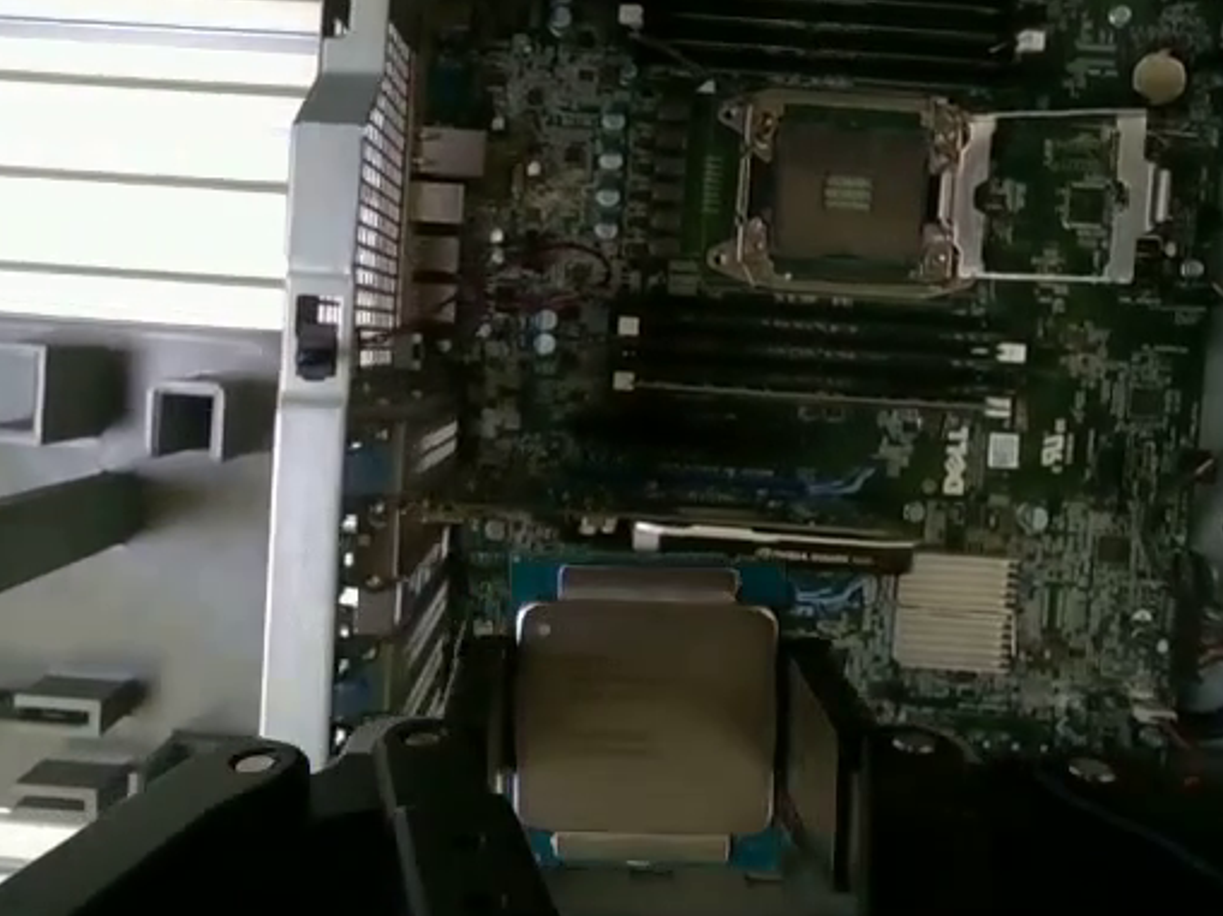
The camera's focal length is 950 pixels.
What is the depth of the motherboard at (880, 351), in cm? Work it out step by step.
Physical span ≈ 29.3 cm
Endpoints: (448, 328), (1199, 368)
Span in pixels = sqrt((1199 - 448)^2 + (368 - 328)^2) = 752 px
Distance from the camera = focal length * physical span / span in pixels = 950 * 29.3 / 752 = 37.0 cm
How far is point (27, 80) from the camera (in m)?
0.40
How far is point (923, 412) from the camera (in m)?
0.37
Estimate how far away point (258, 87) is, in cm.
39.1
